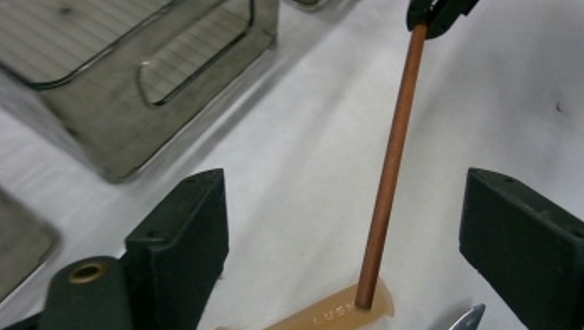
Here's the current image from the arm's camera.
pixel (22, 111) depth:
184 mm.
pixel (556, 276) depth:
66 mm.
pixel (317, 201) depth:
201 mm.
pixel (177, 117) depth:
206 mm.
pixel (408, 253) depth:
188 mm.
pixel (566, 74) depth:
269 mm.
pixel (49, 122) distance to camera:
164 mm.
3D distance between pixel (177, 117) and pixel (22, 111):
71 mm.
